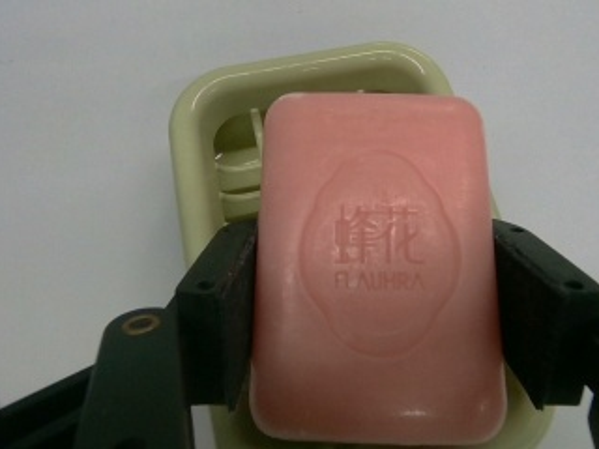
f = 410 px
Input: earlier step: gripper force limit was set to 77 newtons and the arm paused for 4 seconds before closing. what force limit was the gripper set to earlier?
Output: 77 newtons
Input: please estimate depth for the spot at column 448, row 348
Output: 77 mm or so.
Input: For this image, determine the depth of the pale green soap dish at column 201, row 120.
Output: I'd estimate 120 mm.
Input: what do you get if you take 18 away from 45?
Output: 45 minus 18 is 27.
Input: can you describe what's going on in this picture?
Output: a pink bar of soap with an embossed logo is between the dark jaws of a gripper. it's over a pale green soap dish, and the background is plain and light.
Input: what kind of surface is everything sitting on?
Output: a plain, pale surface
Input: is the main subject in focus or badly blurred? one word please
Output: focused
